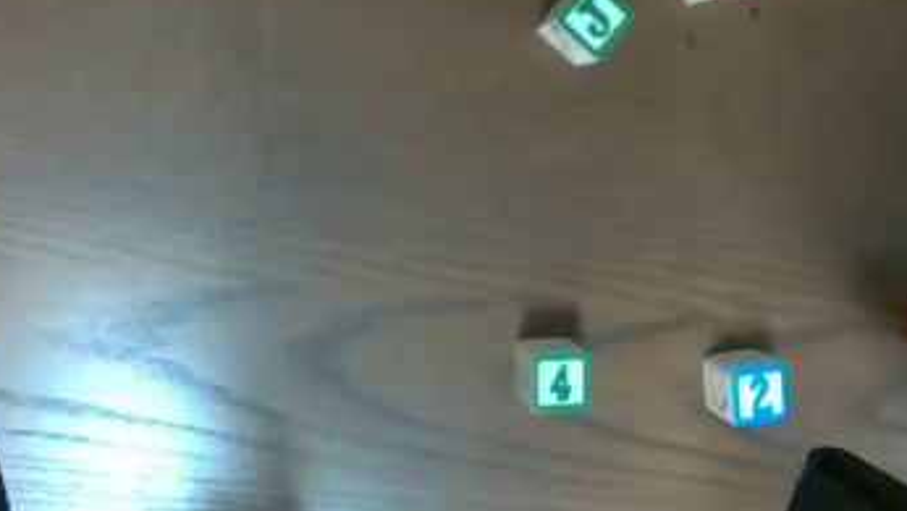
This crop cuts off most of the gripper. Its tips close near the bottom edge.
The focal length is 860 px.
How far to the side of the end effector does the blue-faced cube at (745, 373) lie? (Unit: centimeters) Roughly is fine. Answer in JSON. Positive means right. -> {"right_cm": 18}
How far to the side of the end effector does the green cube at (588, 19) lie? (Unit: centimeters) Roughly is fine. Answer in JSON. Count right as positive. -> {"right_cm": 10}
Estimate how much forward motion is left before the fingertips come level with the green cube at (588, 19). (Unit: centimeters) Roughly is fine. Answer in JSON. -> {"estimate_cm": 33}
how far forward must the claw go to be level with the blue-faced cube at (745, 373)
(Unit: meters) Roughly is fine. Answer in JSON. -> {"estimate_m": 0.27}
